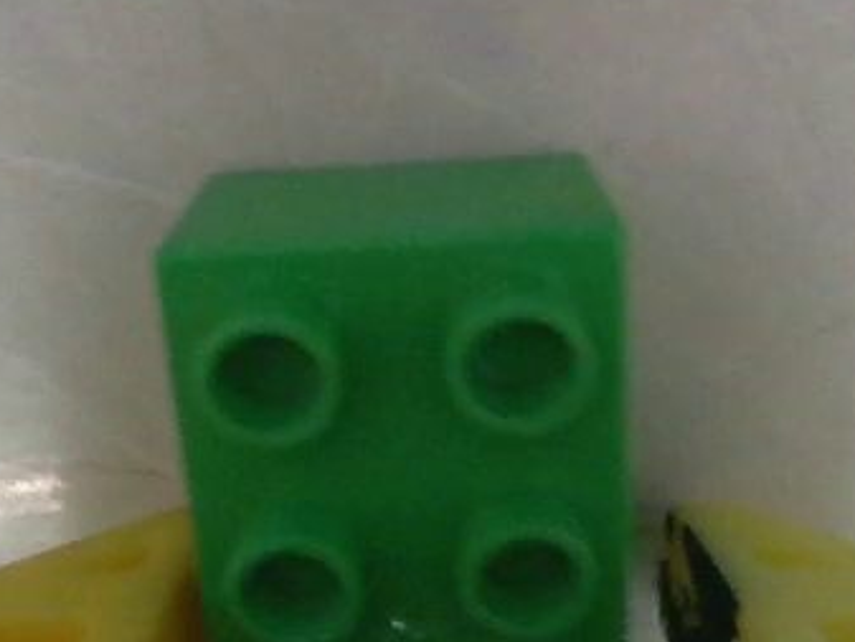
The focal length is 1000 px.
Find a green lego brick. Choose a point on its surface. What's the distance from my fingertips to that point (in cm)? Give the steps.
Where the fingertips would meet: at (450, 554), depth ≈ 9.3 cm
Green lego brick: at (391, 333), depth ≈ 6.6 cm
Ahead = object depth − fingertip depth = 6.6 − 9.3 = -2.7 cm
Right of the fingertips ≈ -0.4 cm
Down from the fingertips ≈ -2.5 cm
Total distance = √(ahead² + right² + down²) = √((-2.7)² + (-0.4)² + (-2.5)²) = 3.7 cm
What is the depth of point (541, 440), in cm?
6.9
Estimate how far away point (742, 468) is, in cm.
9.1
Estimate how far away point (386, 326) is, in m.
0.07
